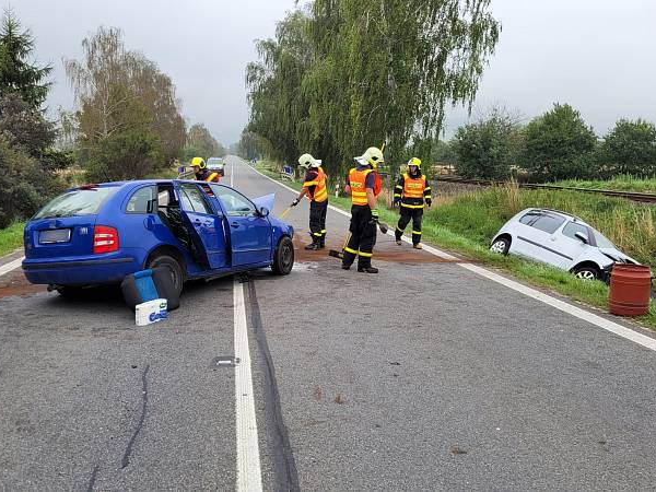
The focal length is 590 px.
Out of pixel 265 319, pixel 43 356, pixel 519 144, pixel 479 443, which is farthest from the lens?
pixel 519 144

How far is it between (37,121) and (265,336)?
82.1 ft

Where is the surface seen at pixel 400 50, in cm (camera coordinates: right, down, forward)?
(261, -704, 2139)

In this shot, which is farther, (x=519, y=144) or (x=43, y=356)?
(x=519, y=144)

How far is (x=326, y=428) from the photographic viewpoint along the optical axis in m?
3.58

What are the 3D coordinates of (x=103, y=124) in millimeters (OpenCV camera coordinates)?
(-13716, -7445, 35366)

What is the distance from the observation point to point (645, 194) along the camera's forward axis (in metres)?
27.9

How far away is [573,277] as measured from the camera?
9.44 meters

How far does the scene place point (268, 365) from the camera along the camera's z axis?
4.67m

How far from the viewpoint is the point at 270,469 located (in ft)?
9.99

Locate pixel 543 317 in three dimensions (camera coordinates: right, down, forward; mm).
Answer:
(2371, 788, 6602)

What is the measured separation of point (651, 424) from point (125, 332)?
4.35 m

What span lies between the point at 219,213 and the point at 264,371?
3335 mm

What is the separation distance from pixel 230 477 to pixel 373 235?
6411 millimetres

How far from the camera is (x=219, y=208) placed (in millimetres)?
7501

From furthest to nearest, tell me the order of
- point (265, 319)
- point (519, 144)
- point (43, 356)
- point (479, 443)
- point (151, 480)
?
1. point (519, 144)
2. point (265, 319)
3. point (43, 356)
4. point (479, 443)
5. point (151, 480)

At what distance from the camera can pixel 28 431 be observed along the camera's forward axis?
342 cm

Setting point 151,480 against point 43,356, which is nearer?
point 151,480

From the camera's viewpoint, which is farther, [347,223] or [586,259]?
[347,223]

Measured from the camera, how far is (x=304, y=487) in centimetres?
290

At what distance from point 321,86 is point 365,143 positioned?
4.98 meters

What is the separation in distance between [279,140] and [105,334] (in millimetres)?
36579

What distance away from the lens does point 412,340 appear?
550 cm
